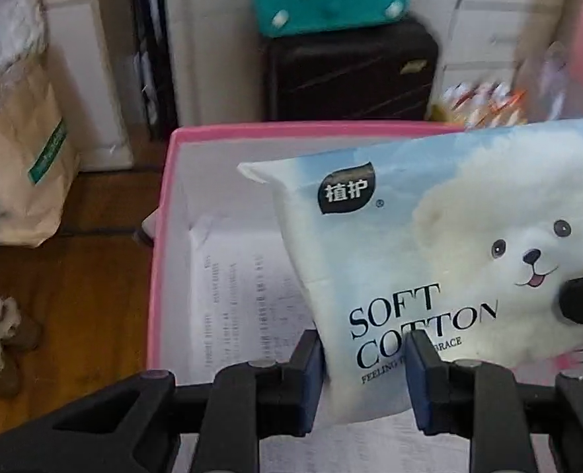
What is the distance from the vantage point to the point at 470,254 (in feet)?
0.497

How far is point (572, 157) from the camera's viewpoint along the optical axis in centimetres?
14.4

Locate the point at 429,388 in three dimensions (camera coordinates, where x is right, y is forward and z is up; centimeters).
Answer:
(3.0, 10.4, -3.4)

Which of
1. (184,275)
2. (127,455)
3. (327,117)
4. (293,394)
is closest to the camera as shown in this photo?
(127,455)

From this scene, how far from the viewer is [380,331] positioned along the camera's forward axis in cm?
14.6

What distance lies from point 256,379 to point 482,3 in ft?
4.079

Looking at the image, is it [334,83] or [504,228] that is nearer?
[504,228]

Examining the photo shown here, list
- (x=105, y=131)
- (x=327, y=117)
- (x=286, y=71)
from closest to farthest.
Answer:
(x=286, y=71) → (x=327, y=117) → (x=105, y=131)

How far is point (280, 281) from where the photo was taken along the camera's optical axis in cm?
36.2

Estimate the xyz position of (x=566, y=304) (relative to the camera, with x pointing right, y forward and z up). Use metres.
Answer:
(0.099, 0.158, -0.026)

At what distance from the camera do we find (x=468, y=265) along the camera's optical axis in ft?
0.500

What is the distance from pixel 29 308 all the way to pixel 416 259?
1179 millimetres

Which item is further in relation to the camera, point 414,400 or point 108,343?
point 108,343

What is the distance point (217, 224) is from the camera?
0.382 m

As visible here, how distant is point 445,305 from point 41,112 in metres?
1.062

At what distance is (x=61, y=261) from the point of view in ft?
3.862

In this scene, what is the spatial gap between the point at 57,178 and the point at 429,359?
3.573ft

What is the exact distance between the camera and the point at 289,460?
0.280 metres

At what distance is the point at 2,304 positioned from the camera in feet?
3.362

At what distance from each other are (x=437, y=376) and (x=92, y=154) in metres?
1.389

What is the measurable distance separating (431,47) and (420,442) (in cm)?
83.9

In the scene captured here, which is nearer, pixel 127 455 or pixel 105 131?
pixel 127 455

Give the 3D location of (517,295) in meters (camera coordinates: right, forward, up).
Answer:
(0.078, 0.158, -0.021)
